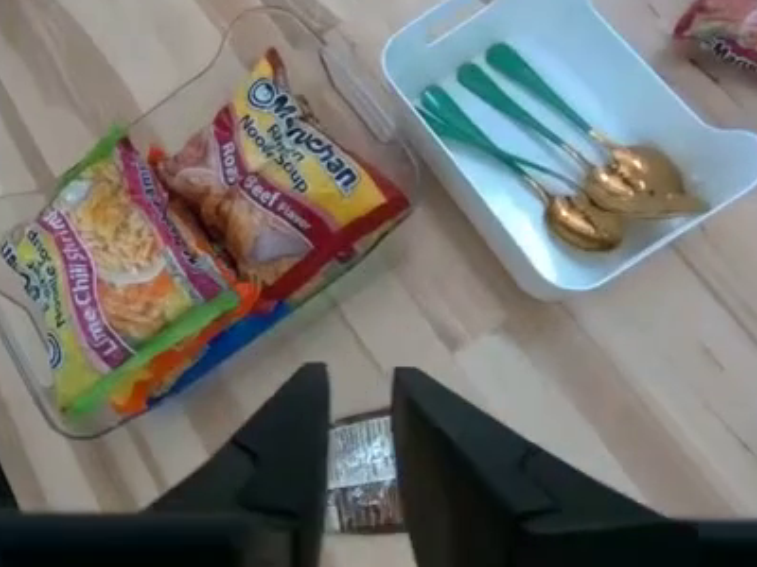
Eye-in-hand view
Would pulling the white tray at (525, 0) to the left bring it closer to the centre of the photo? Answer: yes
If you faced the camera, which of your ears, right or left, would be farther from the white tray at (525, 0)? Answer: right
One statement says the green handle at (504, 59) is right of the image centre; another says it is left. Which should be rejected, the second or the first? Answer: the second
